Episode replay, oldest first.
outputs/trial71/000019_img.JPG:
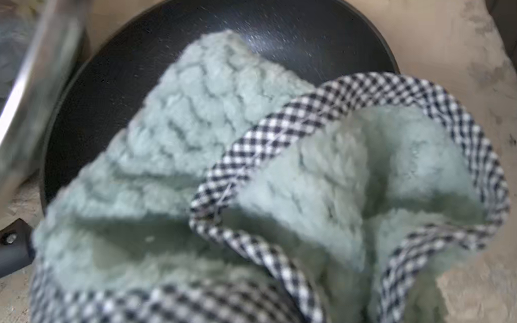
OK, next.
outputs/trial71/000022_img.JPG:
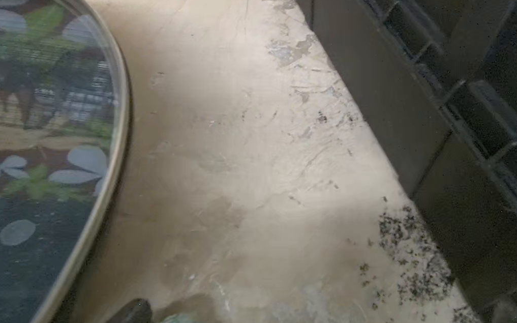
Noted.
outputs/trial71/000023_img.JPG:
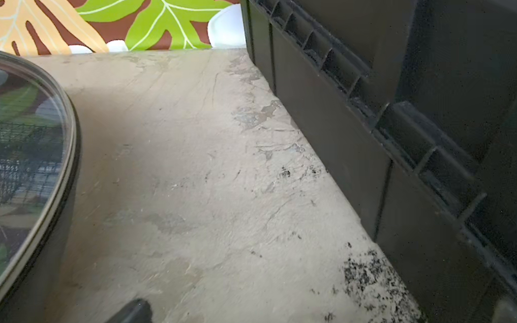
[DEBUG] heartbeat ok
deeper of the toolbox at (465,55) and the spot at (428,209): the spot at (428,209)
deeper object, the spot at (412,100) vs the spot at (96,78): the spot at (96,78)
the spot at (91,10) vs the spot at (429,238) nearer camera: the spot at (429,238)
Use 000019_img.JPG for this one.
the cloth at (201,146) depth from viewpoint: 9 cm
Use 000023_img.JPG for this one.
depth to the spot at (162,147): 32 cm
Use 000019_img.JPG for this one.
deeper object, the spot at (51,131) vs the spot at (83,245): the spot at (51,131)
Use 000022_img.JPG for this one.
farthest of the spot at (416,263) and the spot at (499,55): the spot at (416,263)
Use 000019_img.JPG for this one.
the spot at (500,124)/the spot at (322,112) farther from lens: the spot at (500,124)
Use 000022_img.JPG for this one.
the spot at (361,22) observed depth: 21 cm
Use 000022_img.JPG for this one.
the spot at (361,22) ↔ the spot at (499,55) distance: 11 cm
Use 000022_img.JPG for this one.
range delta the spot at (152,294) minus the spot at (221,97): -8 cm
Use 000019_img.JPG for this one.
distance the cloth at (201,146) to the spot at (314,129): 3 cm
